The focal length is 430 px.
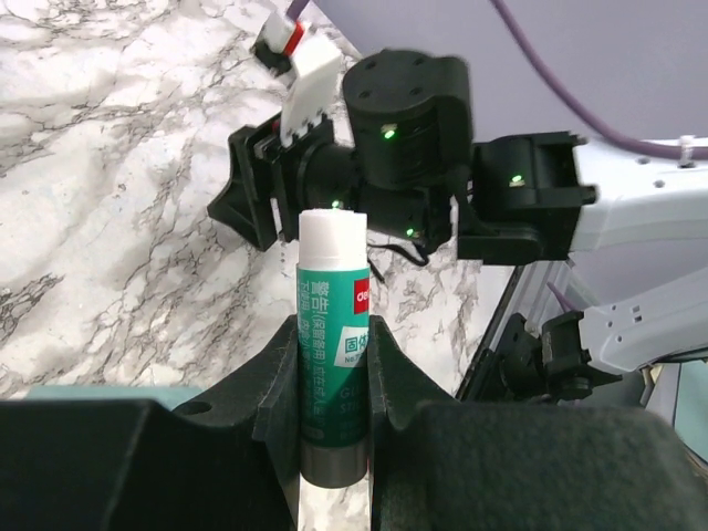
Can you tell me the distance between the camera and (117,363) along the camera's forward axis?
35.2 cm

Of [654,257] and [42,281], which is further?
[654,257]

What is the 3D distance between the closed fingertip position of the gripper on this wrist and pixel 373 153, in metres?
0.131

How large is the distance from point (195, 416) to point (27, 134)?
1.536ft

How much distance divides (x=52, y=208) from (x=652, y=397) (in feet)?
2.841

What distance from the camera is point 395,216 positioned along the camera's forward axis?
0.291m

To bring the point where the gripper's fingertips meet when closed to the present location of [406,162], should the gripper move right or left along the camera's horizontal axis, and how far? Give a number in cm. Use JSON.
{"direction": "right", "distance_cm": 3.5}

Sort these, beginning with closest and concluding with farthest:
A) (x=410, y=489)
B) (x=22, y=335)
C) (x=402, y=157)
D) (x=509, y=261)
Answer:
(x=410, y=489) → (x=402, y=157) → (x=509, y=261) → (x=22, y=335)

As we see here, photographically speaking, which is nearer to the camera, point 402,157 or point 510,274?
point 402,157

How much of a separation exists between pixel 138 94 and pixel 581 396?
0.584 metres

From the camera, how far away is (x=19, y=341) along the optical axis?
32.3 centimetres

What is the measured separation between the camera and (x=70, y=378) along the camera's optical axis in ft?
1.084

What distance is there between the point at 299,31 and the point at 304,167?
0.088m

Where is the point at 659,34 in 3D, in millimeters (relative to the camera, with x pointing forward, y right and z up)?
(519, 365, 285)

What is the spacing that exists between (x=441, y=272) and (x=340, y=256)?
0.509 meters

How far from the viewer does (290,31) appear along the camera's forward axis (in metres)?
0.270

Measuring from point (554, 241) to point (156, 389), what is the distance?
12.93 inches

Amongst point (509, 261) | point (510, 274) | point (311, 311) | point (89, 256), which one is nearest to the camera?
point (311, 311)

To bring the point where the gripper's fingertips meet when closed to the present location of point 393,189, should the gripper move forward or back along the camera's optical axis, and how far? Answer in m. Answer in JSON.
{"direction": "forward", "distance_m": 0.119}

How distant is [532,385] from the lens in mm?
530

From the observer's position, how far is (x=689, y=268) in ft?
2.222

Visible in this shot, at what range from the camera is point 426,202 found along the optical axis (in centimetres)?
28.0

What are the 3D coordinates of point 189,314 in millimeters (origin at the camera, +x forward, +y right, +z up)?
(398, -155, -40)

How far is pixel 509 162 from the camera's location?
27.5 centimetres

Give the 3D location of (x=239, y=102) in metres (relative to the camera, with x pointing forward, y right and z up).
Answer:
(0.526, -0.144, 0.205)

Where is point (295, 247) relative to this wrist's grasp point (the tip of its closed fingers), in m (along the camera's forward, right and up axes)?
(0.340, -0.063, 0.045)

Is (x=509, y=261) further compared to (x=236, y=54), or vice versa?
(x=236, y=54)
